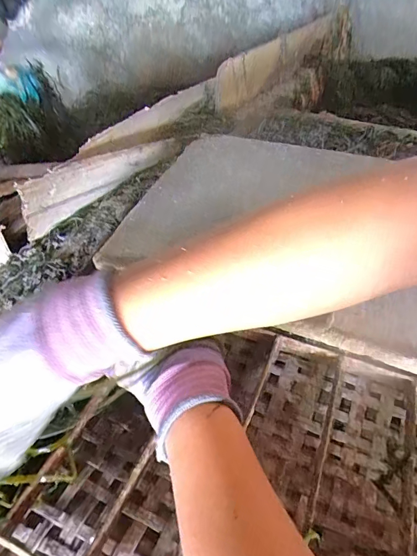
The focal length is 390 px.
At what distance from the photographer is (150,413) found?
0.261 meters

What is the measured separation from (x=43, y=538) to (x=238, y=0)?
163.7cm

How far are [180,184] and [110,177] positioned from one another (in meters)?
0.133

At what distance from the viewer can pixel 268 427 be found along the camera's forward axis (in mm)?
330

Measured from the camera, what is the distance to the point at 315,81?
104.4cm

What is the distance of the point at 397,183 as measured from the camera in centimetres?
18.9

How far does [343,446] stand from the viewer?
0.318 m

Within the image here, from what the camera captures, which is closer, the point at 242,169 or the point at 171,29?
the point at 242,169

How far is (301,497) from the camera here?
0.291 m

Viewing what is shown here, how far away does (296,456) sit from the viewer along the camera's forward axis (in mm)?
312

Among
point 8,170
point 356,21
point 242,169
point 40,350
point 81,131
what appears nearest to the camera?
point 40,350

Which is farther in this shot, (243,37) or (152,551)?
(243,37)

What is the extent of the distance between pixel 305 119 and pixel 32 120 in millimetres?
705

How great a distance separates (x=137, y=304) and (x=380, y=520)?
23.8 centimetres

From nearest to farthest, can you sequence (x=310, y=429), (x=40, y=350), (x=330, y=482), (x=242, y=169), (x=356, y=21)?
(x=40, y=350)
(x=330, y=482)
(x=310, y=429)
(x=242, y=169)
(x=356, y=21)

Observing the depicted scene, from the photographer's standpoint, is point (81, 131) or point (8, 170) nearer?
point (8, 170)

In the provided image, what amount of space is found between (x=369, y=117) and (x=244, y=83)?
447 mm

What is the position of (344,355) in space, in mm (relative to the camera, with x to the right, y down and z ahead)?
(120, 68, 347)

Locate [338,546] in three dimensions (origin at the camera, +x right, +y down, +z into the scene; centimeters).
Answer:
(8.8, 18.2, 26.5)

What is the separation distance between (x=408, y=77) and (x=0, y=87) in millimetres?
1068

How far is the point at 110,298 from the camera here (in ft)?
0.606

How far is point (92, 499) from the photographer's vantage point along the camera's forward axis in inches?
11.27

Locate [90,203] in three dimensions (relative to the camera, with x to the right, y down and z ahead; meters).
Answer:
(-0.172, -0.109, 0.573)
